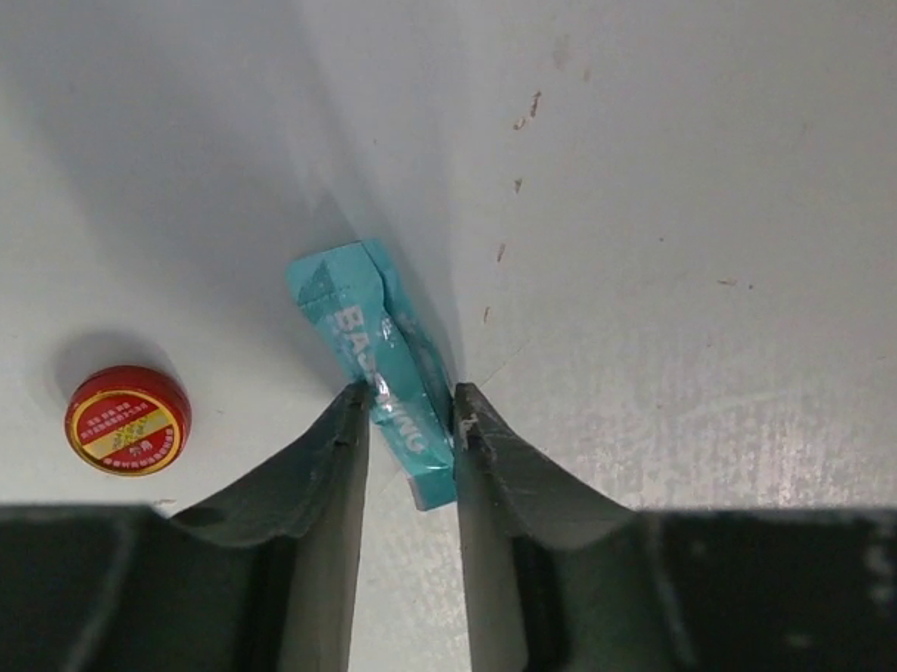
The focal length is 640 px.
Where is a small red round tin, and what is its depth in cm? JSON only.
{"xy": [127, 420], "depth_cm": 13.7}
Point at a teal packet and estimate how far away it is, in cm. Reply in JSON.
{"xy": [378, 348], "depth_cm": 13.7}
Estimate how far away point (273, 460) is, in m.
0.098
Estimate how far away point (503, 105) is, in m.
0.124
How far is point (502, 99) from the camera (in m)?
0.123
